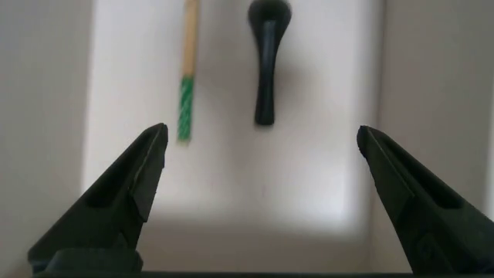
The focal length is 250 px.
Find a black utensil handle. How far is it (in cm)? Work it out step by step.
Location: (265, 108)
Edge pixels: (264, 124), (267, 21)
Size in pixels = sqrt((267 - 264)**2 + (124 - 21)**2) = 103 px
Actual size ~ 10.8 cm
Distance = focal length * actual size / size in pixels = 250 * 10.8 / 103 = 26.2 cm
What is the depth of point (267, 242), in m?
0.279
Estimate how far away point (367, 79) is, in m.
0.270
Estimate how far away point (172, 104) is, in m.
0.287
